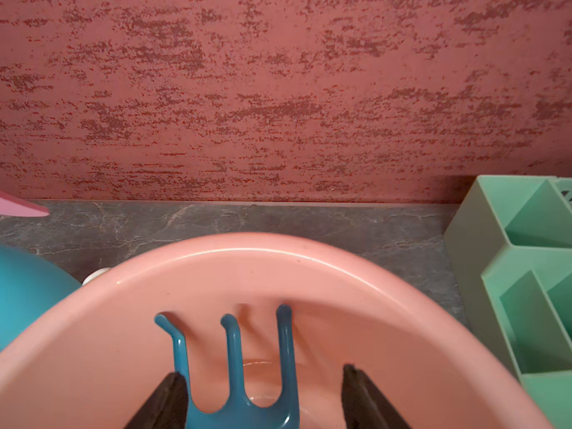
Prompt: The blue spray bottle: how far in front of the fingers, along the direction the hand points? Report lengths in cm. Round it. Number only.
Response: 12

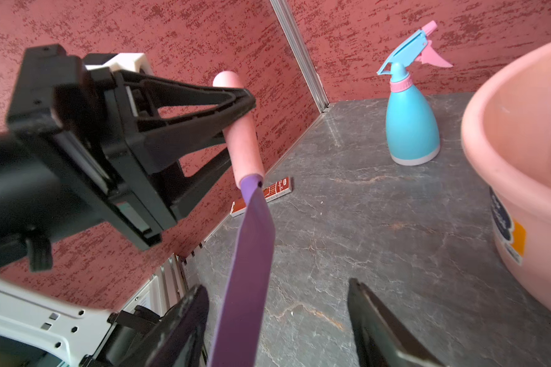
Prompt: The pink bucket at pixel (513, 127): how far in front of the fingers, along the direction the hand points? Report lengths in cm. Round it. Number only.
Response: 13

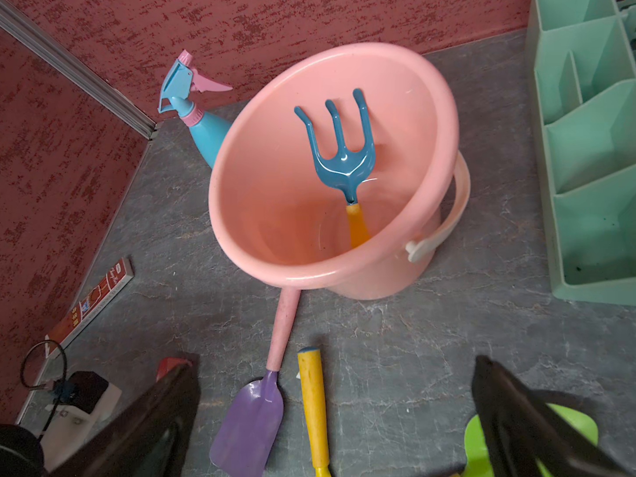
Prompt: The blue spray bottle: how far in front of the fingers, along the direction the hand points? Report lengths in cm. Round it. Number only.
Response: 37

